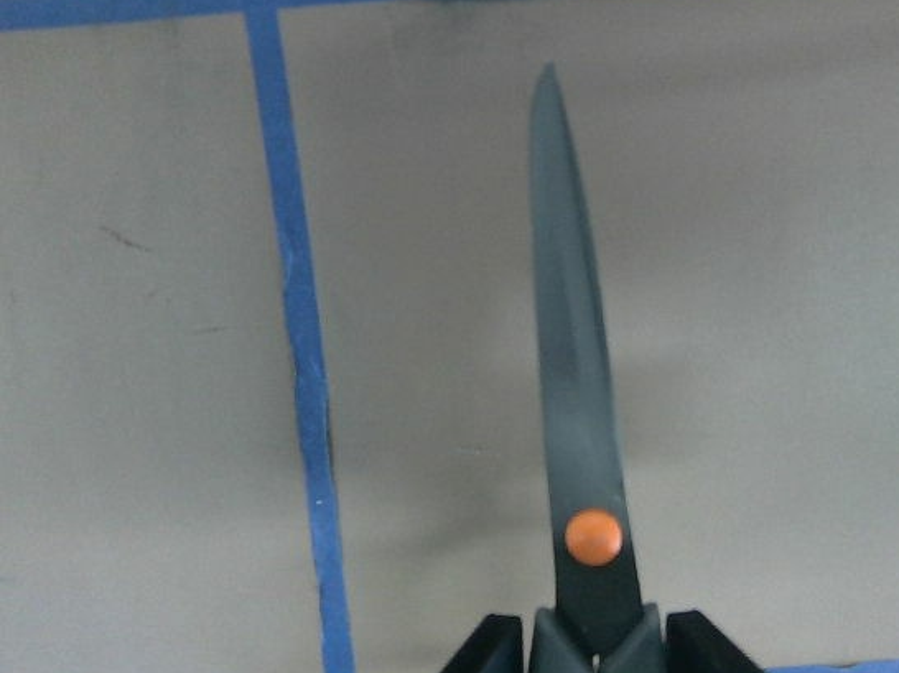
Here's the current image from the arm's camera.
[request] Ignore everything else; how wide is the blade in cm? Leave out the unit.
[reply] 1.4
